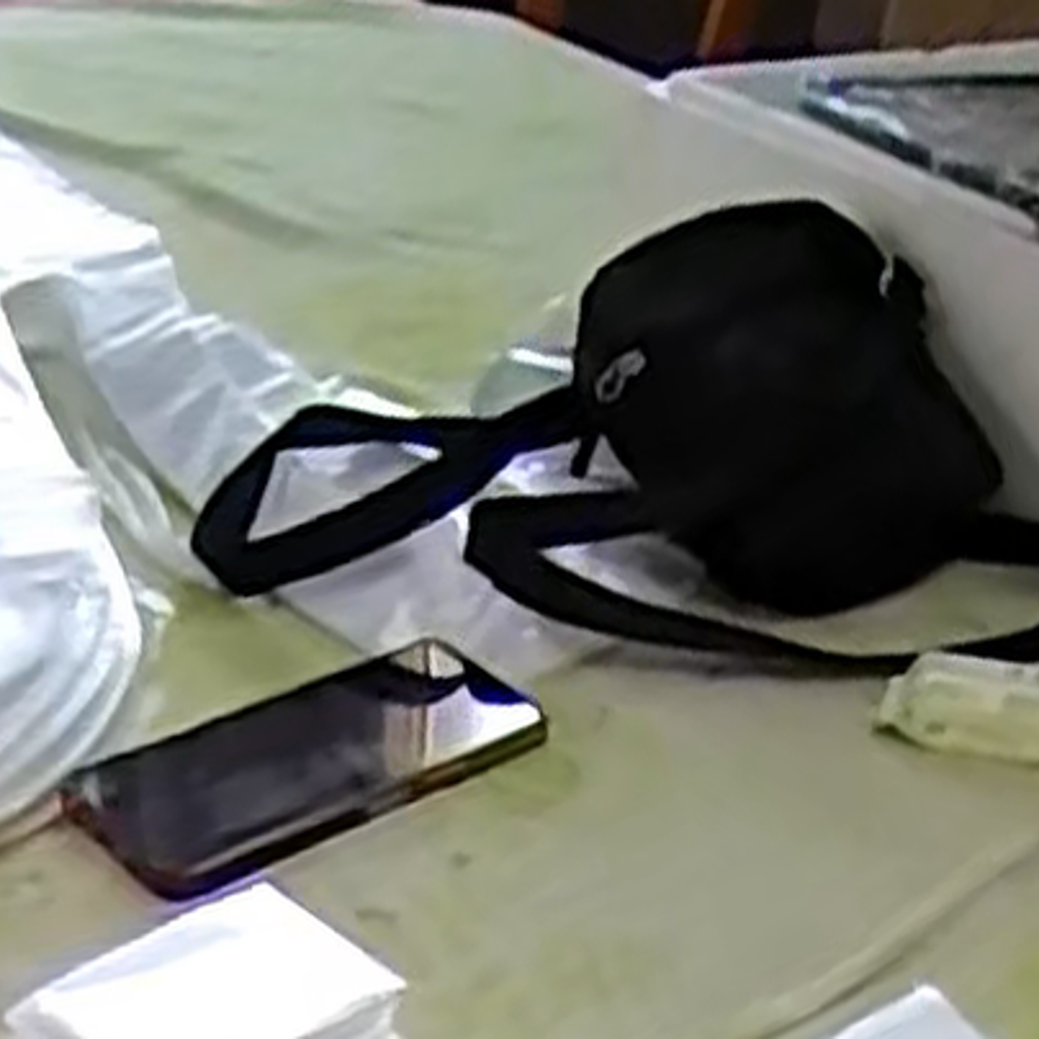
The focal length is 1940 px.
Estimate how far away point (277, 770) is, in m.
0.71
